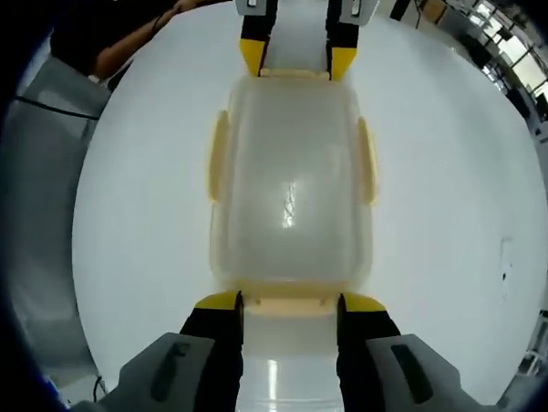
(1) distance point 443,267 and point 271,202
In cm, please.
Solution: 16.6 cm or so.
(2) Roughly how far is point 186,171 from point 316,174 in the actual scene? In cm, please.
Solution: Around 10.2 cm.
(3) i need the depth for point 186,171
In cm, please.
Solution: Looks like 14.4 cm.
